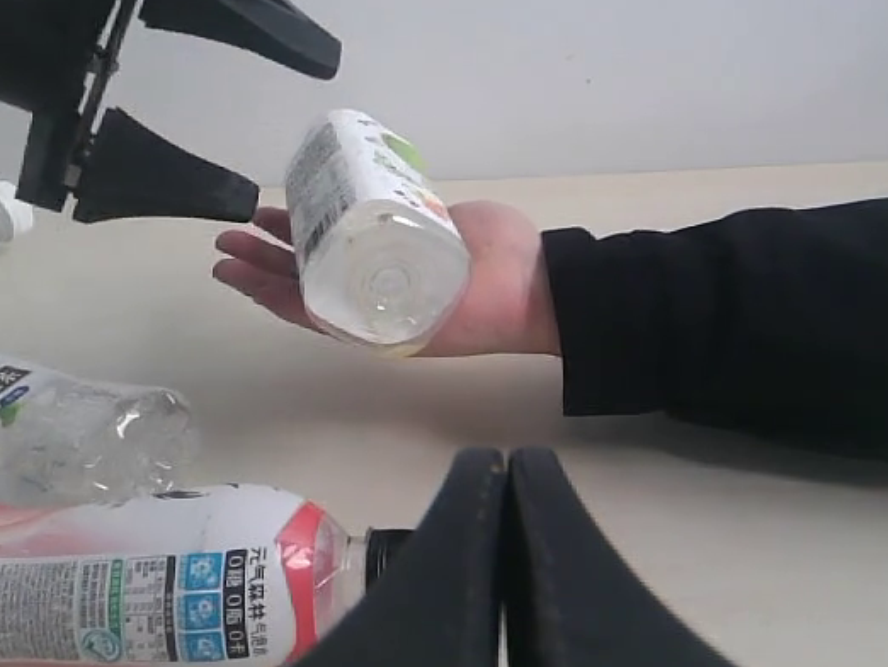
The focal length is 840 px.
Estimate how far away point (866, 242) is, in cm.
35.0
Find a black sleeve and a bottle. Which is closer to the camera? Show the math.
Black sleeve: pixel (875, 329), depth ≈ 33.8 cm
Bottle: pixel (380, 249), depth ≈ 28.4 cm
Depths: 28.4 < 33.8
Closer to the camera: bottle
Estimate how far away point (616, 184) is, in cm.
68.1
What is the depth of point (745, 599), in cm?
34.1
